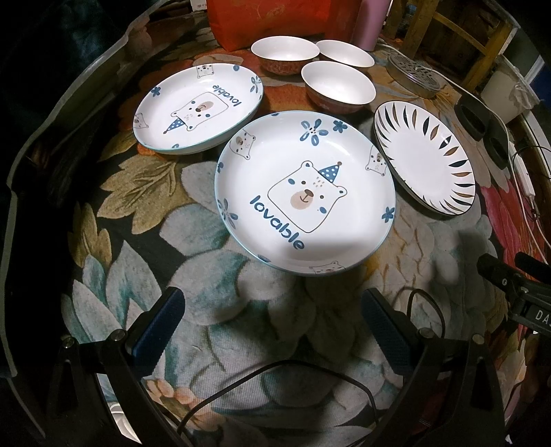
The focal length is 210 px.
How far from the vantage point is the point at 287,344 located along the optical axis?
0.609ft

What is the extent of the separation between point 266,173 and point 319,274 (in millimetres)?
122

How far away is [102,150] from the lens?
245mm

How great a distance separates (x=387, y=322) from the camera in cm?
7.6

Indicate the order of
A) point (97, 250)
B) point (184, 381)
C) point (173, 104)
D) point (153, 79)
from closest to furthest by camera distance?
point (184, 381), point (97, 250), point (173, 104), point (153, 79)

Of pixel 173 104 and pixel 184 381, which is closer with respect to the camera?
pixel 184 381

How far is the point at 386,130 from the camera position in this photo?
253 mm

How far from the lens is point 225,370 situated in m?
0.17

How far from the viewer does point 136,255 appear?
0.20 m

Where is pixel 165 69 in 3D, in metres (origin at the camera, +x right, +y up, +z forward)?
(-0.225, 0.332, 0.303)

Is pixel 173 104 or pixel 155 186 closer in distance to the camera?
pixel 155 186

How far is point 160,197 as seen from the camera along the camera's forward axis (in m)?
0.23

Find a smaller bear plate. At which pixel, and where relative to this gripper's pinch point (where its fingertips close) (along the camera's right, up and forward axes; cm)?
[198, 110], offset (-10.8, 20.5, 12.3)

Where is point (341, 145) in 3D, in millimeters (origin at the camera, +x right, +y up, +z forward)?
(80, 101, 232)

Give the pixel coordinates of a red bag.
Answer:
(275,20)

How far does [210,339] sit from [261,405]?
9.2cm

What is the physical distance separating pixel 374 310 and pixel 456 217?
0.886 feet

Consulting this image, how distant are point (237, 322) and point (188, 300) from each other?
0.178 ft

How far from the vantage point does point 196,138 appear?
23.9 centimetres
